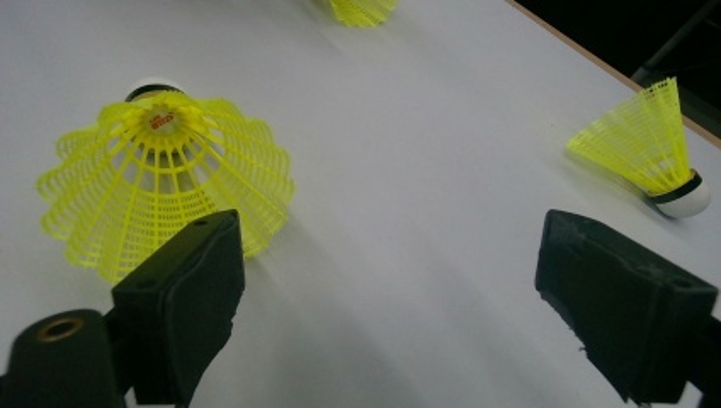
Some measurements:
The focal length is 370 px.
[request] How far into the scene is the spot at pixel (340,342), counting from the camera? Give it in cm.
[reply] The spot at pixel (340,342) sits 12.6 centimeters from the camera.
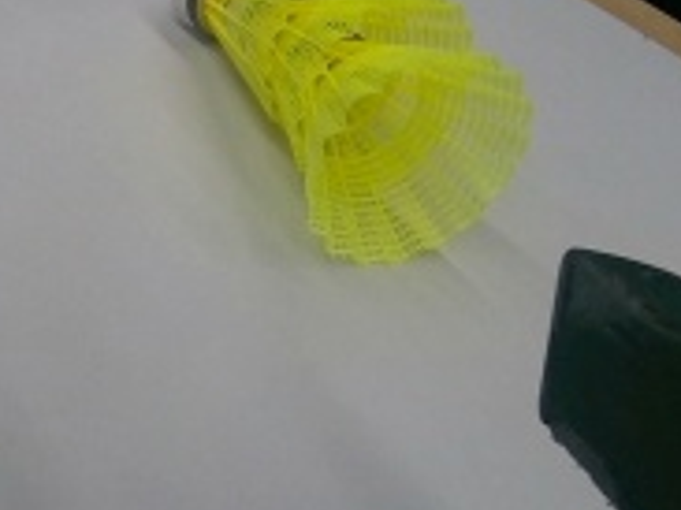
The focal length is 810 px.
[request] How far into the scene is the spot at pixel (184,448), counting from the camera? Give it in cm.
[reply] The spot at pixel (184,448) sits 17.3 centimeters from the camera.
